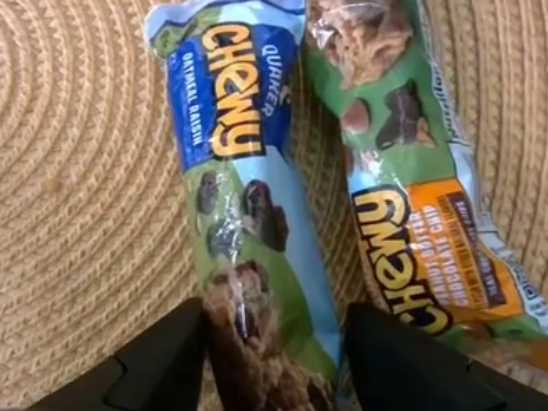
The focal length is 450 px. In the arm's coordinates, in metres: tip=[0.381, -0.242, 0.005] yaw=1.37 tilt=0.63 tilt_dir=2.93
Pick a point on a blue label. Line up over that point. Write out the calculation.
Blue label: pixel (273, 116)
Where the gripper would land: (284, 324)
Offset right in the picture ≈ -0.004 m
Offset up in the picture ≈ 0.039 m
Picture right, in the arm's axes = (cos(yaw), sin(yaw)) = (cos(1.37), sin(1.37)) = (0.199, 0.980)
Picture up, in the arm's axes = (-sin(yaw), cos(yaw)) = (-0.980, 0.199)
Move = offset right · picture right + offset up · picture up = -0.004 · (0.199, 0.980) + 0.039 · (-0.980, 0.199) = (-0.039, 0.004) m
Goal = tip + move = (0.381, -0.242) + (-0.039, 0.004) = (0.342, -0.238) m
Length of the move = √((-0.039)² + 0.004²) = 0.039 m
Lined up to begin with (within 0.02 m)? 0.039 ≥ 0.02, so no
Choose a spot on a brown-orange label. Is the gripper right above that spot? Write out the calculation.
Brown-orange label: pixel (421, 244)
Where the gripper would land: (284, 324)
Offset right in the picture ≈ 0.026 m
Offset up in the picture ≈ 0.013 m
Picture right, in the arm's axes = (cos(yaw), sin(yaw)) = (cos(1.37), sin(1.37)) = (0.199, 0.980)
Picture up, in the arm's axes = (-sin(yaw), cos(yaw)) = (-0.980, 0.199)
Move = offset right · picture right + offset up · picture up = 0.026 · (0.199, 0.980) + 0.013 · (-0.980, 0.199) = (-0.008, 0.028) m
Goal = tip + move = (0.381, -0.242) + (-0.008, 0.028) = (0.373, -0.214) m
Length of the move = √((-0.008)² + 0.028²) = 0.029 m
Lined up (within 0.02 m)? 0.029 ≥ 0.02, so no
